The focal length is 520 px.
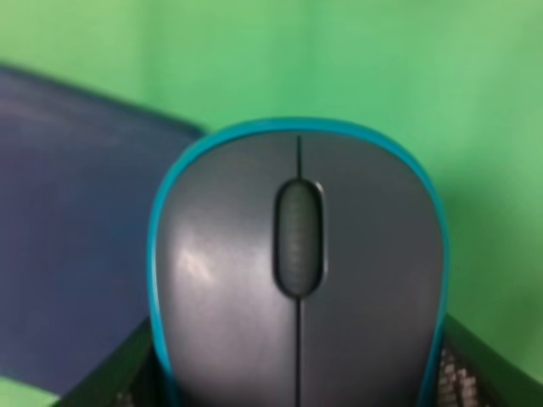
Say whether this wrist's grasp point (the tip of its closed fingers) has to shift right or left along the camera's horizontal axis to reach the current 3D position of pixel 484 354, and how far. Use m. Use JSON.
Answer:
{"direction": "right", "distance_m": 0.039}

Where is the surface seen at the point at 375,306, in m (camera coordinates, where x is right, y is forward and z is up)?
(0.020, 0.099, -0.020)

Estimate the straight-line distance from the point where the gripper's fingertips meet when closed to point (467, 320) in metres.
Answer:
0.172

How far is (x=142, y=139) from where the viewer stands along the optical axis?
0.232 metres

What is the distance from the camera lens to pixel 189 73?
0.234 metres

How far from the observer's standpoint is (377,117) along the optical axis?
0.235 m

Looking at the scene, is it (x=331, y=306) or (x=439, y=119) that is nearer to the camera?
(x=331, y=306)

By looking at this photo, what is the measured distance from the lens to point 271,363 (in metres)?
0.097

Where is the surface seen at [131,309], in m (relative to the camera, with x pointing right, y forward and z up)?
(-0.070, 0.257, -0.052)

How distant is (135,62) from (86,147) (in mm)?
44

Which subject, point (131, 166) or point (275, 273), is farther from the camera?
point (131, 166)

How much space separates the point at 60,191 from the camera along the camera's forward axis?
0.239 m

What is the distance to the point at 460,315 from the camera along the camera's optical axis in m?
0.261

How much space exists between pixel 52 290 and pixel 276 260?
0.631 ft

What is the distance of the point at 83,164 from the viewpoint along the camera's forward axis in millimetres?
236

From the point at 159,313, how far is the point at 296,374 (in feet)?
0.094

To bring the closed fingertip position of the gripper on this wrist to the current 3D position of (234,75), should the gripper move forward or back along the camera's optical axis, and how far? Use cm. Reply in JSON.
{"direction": "forward", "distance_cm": 11.3}

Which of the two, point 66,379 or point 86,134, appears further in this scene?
point 66,379

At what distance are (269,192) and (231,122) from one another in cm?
14.4

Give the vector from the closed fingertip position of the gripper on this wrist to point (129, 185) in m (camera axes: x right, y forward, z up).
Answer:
(-0.068, 0.118, 0.039)

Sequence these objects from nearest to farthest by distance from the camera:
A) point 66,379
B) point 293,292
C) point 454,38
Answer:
point 293,292
point 454,38
point 66,379

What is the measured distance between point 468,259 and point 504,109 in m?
0.072

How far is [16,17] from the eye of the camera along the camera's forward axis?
0.230m

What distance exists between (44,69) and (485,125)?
20.0 cm

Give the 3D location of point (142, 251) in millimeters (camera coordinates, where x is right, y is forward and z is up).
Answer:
(-63, 247, -23)

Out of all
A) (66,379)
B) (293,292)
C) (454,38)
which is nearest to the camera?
(293,292)

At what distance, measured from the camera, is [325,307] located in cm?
9.8
